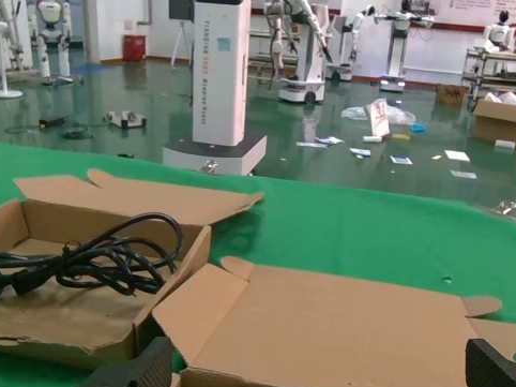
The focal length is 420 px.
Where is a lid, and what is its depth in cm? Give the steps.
Position in the image: (193, 206)
Edge pixels: (16, 179), (240, 211)
Apparent span = sqrt((240 - 16)^2 + (211 - 179)^2) = 226 px
Real span: about 31.4 cm
Depth = focal length * real span / apparent span = 420 * 31.4 / 226 = 58.4 cm
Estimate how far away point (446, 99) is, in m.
6.459
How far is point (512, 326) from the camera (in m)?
0.435
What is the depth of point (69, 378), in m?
0.335
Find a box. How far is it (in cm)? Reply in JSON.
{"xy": [78, 327], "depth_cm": 38.7}
